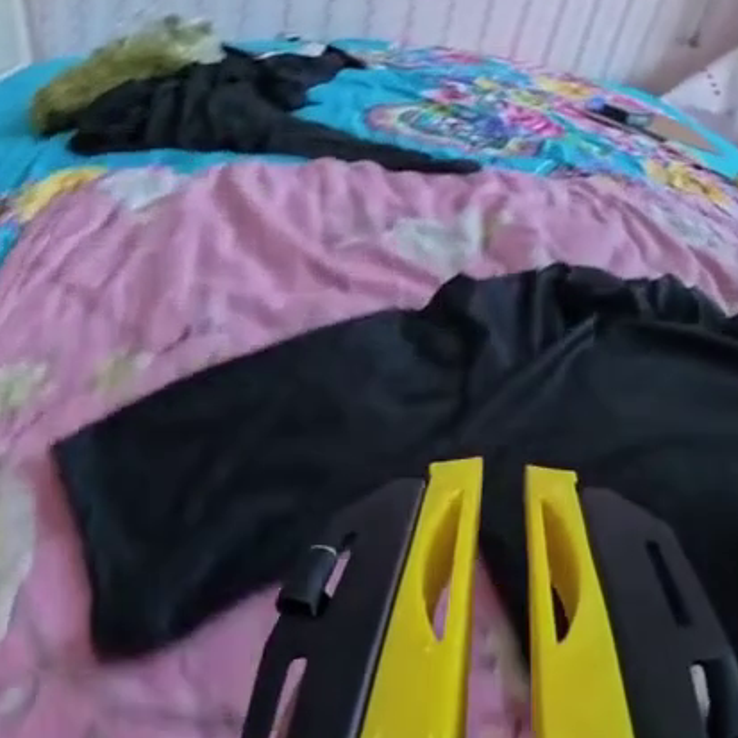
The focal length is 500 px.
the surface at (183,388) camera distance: 0.40 meters.
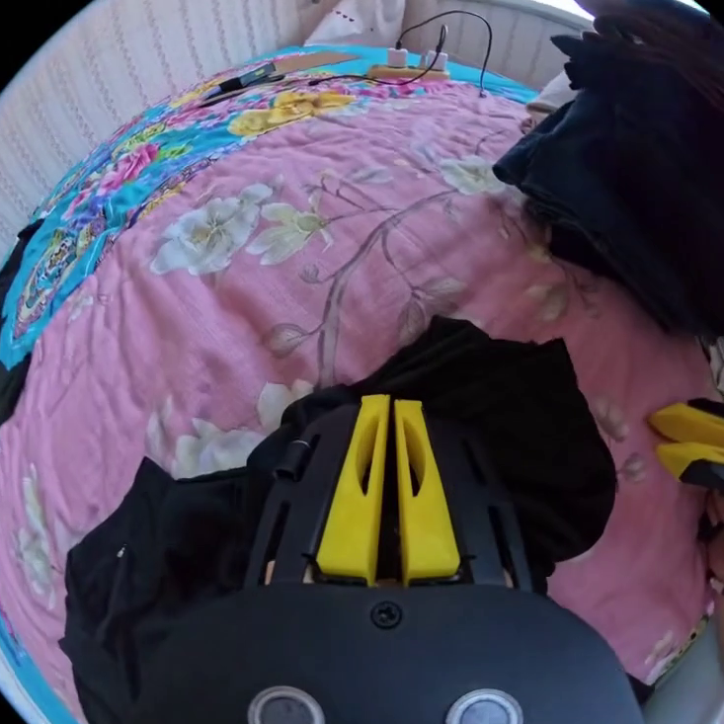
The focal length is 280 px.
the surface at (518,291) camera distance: 0.23 meters.
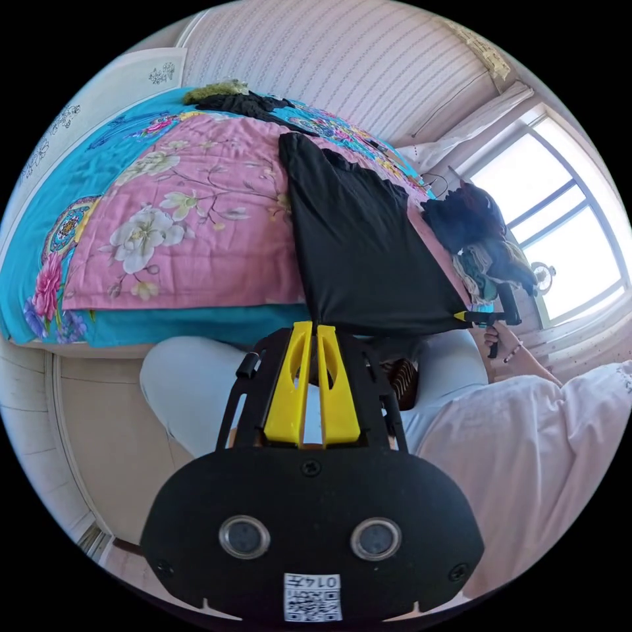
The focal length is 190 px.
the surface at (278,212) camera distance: 0.37 meters.
